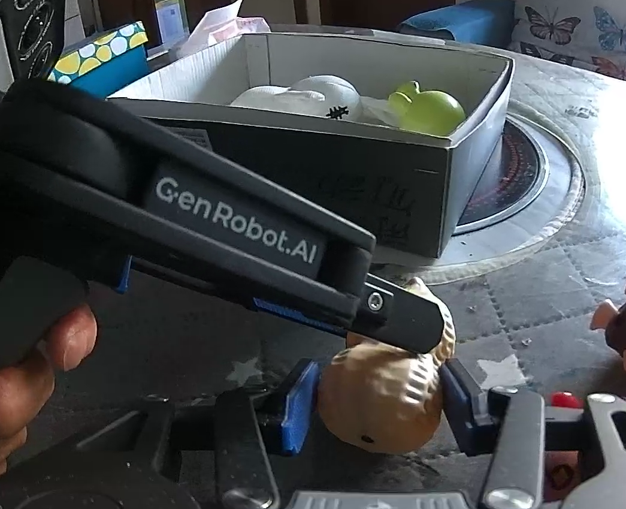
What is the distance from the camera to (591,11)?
1.15m

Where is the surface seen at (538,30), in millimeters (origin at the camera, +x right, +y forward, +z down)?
(783, 1308, -820)

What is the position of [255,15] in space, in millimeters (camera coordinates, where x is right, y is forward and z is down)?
(-428, 2643, -1574)

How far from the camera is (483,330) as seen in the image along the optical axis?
0.653 ft

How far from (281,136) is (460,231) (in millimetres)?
121

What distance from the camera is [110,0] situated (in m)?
3.60

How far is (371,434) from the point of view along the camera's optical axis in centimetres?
12.2

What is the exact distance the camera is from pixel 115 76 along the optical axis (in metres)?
0.50

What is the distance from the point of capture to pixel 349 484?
0.15 m

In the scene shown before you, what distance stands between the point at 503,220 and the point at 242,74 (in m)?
0.32

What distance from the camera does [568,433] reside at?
0.08 metres

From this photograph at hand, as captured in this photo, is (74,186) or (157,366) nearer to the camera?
(74,186)

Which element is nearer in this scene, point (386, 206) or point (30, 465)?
point (30, 465)

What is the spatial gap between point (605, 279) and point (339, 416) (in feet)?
0.58

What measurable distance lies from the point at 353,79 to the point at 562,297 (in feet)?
0.95

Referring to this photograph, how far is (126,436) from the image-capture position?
0.249 ft

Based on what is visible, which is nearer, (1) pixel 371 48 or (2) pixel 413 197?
(2) pixel 413 197
